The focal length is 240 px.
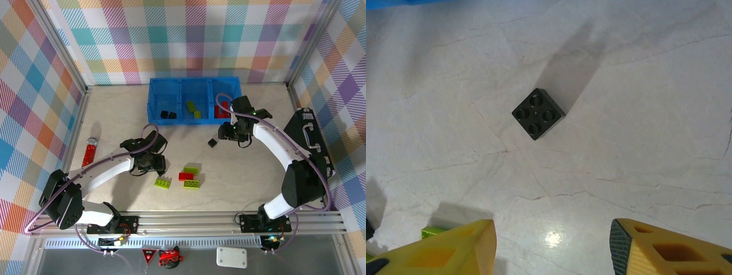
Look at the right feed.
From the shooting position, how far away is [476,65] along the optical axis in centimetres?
23.1

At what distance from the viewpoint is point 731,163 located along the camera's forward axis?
183mm

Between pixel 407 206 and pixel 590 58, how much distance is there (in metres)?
0.26

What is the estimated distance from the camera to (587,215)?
0.22 metres

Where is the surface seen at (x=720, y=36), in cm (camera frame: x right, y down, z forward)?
(12.4, -7.3, 17.4)

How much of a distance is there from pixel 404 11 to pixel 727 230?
356 millimetres

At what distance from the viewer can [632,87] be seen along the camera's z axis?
195 millimetres

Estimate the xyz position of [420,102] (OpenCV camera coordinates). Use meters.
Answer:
(-0.136, -0.037, 0.256)

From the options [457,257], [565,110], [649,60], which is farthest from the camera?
[565,110]

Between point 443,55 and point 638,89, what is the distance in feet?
0.61

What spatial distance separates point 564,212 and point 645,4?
186mm

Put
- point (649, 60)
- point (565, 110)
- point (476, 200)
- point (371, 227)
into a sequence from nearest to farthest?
1. point (649, 60)
2. point (565, 110)
3. point (476, 200)
4. point (371, 227)

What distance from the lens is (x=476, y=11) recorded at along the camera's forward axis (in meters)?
0.22

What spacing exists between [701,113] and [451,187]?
243 millimetres

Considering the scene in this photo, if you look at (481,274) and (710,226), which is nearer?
(481,274)

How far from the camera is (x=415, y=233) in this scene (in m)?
0.28

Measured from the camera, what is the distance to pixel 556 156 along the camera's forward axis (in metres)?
0.22

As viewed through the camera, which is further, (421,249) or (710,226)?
(710,226)

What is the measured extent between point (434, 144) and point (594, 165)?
0.552 ft

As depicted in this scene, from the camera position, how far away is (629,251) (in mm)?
73

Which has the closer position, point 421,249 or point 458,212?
point 421,249

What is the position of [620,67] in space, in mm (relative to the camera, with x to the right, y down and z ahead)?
(58, -56, 196)

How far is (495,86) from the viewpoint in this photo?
22.9cm
